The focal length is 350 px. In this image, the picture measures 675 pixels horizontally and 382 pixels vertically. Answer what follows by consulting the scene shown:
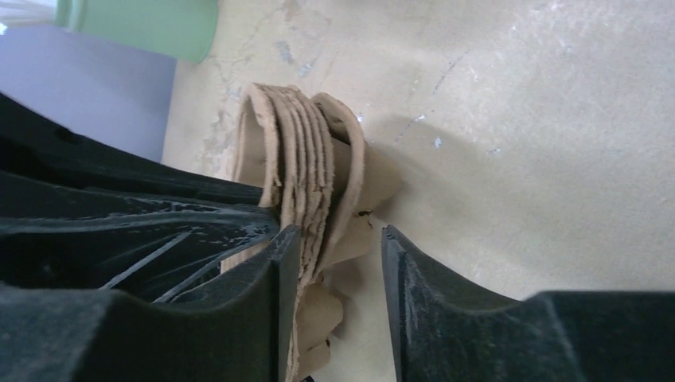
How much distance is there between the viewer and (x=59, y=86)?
494 millimetres

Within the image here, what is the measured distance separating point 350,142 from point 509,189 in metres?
0.092

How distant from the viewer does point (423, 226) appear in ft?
0.744

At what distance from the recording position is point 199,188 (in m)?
0.140

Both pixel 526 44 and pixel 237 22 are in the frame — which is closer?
pixel 526 44

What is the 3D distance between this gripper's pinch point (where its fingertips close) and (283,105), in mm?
63

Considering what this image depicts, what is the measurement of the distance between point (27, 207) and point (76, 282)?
0.038 meters

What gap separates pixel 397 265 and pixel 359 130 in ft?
0.234

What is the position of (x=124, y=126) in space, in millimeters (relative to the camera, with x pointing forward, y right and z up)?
(570, -365, 118)

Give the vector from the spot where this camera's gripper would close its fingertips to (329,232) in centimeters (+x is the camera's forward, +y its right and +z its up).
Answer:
(1.8, -0.6, -0.2)

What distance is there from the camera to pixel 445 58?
215 mm

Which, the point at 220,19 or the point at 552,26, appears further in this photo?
the point at 220,19

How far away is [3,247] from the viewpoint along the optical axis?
107 millimetres

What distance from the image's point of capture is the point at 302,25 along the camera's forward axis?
315mm

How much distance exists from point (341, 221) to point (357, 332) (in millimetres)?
141

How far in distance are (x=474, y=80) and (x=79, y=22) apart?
413 mm

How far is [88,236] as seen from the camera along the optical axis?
120mm

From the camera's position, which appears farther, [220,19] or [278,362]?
[220,19]

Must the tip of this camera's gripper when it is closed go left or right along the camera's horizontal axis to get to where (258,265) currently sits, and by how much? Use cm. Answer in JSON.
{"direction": "left", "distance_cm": 2.3}

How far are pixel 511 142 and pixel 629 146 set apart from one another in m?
0.051

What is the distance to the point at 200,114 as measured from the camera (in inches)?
18.49

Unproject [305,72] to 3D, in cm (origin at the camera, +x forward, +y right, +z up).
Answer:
(31.3, -3.5, 11.3)

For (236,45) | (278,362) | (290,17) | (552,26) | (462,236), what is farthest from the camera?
(236,45)

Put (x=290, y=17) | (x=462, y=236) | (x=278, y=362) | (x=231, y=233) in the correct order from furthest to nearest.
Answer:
(x=290, y=17) → (x=462, y=236) → (x=231, y=233) → (x=278, y=362)

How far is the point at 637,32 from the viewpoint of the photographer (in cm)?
15.1

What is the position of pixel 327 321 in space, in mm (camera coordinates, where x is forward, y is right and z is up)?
(249, -12, -90)

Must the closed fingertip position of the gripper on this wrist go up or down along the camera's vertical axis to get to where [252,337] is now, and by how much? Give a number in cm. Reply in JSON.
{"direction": "down", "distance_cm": 2.0}
